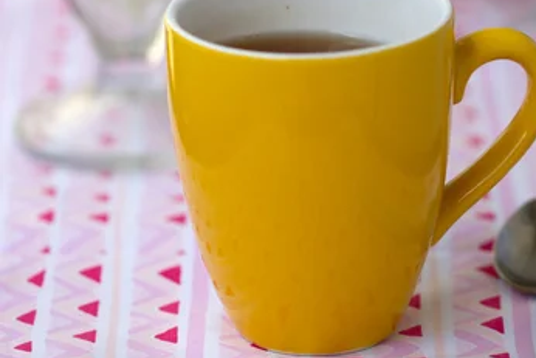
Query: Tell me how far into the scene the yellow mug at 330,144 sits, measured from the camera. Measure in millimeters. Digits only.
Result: 547
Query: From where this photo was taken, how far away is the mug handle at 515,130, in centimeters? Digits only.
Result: 58.8
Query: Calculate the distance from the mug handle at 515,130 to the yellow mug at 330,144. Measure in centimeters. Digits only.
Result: 6.7
